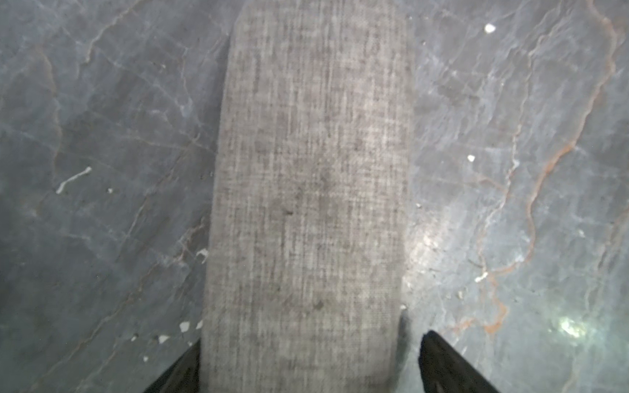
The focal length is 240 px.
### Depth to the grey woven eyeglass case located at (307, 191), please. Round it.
Around 0.08 m.

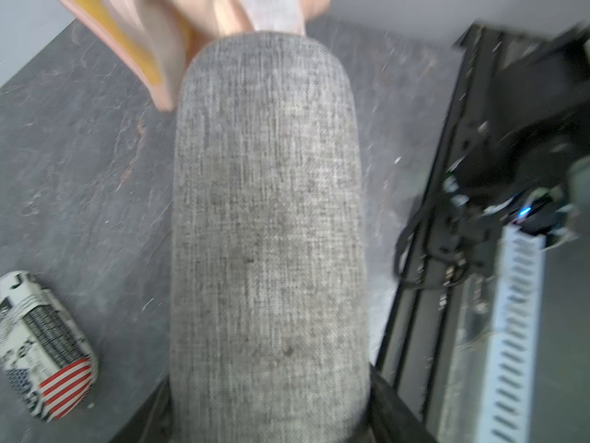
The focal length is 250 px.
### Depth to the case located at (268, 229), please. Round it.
Around 0.07 m.

